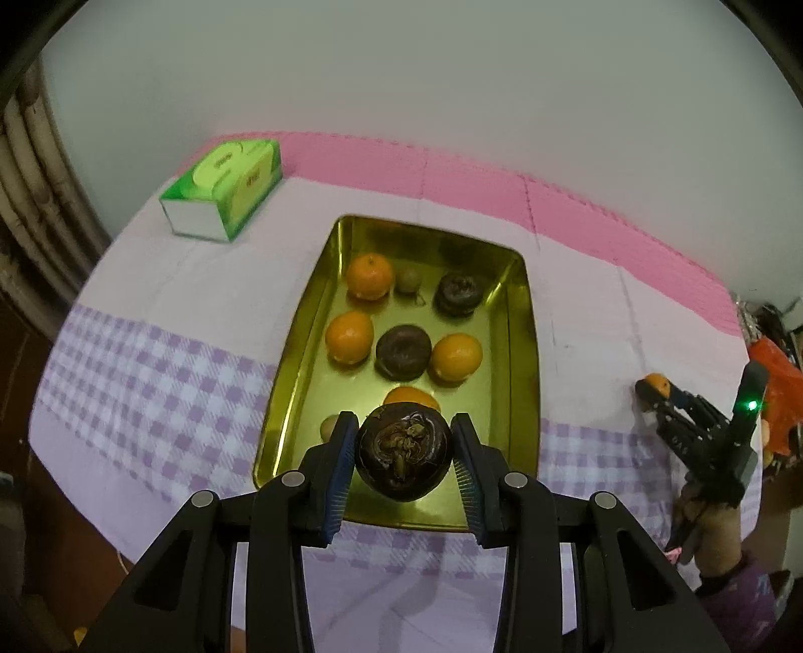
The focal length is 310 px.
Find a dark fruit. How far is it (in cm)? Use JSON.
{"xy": [402, 440], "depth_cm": 10.5}
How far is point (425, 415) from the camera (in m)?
0.112
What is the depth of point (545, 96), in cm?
29.4
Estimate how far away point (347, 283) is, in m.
0.292
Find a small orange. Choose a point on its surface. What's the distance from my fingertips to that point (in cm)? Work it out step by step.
Where the fingertips would meet: pixel (400, 419), depth ≈ 13.1 cm
Small orange: pixel (350, 334), depth ≈ 22.8 cm
Ahead = object depth − fingertip depth = 22.8 − 13.1 = 9.7 cm
Right of the fingertips ≈ -3.8 cm
Down from the fingertips ≈ -3.8 cm
Distance = √(ahead² + right² + down²) = √(9.7² + (-3.8)² + (-3.8)²) = 11.1 cm
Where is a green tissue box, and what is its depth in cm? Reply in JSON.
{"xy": [213, 200], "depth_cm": 25.5}
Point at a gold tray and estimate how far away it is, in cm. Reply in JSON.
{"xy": [310, 391], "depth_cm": 23.5}
